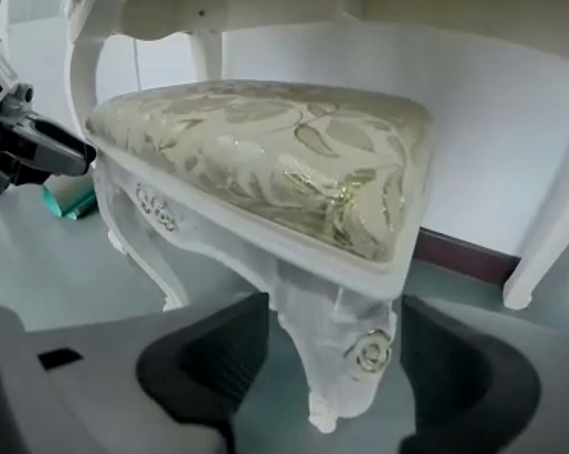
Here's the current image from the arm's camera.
(1) the depth at the spot at pixel (203, 26)? Answer in a sentence.
Solution: That's 17.8 in.
(2) What's the depth of the spot at pixel (336, 37) in this frame? Answer in a sentence.
Solution: I'd estimate 14.9 in.
(3) Given 1.6 in, is the spot at pixel (208, 331) nearer the camera than that? Return a boolean.
Solution: False
(4) Report the depth value at the spot at pixel (545, 182). Answer in a sentence.
Solution: It's roughly 10.3 in from the lens.
